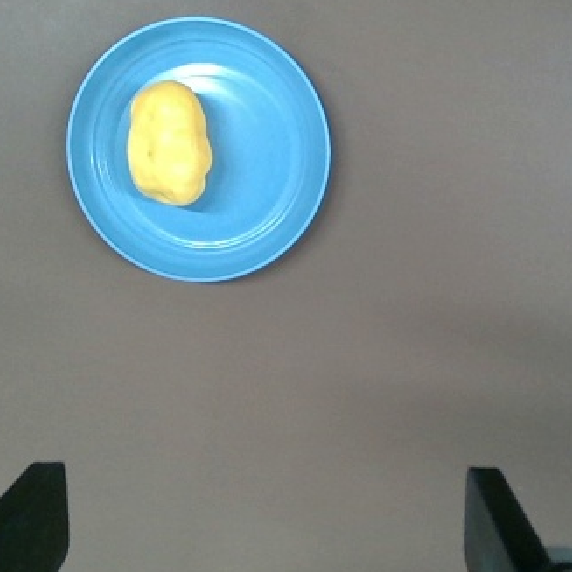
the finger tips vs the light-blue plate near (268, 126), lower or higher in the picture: lower
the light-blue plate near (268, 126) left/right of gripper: left
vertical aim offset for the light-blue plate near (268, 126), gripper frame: up: 10.0 cm
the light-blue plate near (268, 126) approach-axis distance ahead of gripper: 37.3 cm
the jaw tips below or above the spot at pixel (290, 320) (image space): below
